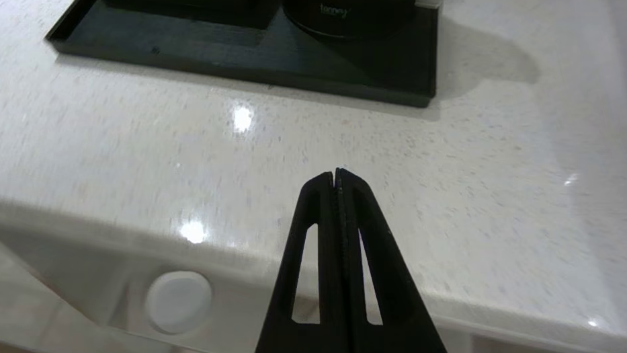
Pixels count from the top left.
In the real scene, the surface at (481, 166) and the surface at (195, 93) are separated by 9.2 inches, point to point.
Of the surface at (177, 197) and the surface at (267, 7), the one with the larger depth is the surface at (267, 7).
The range from the camera to the surface at (156, 132) is 13.2 inches.
From the lens, the surface at (193, 145) is about 13.0 inches away.
In camera coordinates, the surface at (544, 172) has a depth of 13.3 inches.
Looking through the camera, the surface at (195, 93) is about 14.1 inches away.
The surface at (177, 197) and the surface at (193, 145) sit about 1.8 inches from each other.
